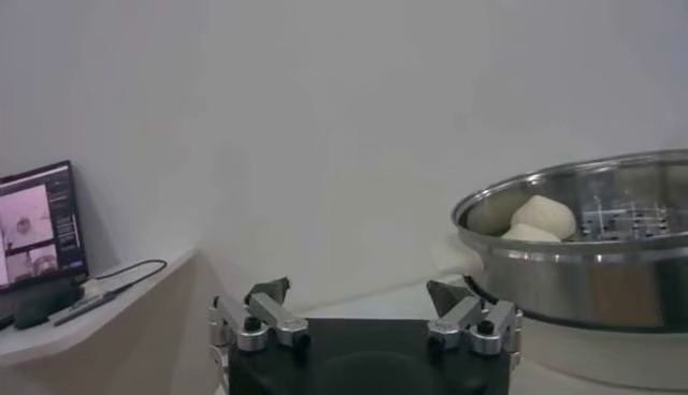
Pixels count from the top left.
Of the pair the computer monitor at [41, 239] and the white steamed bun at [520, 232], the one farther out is the computer monitor.
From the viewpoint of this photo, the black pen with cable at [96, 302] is 52.4 centimetres away.
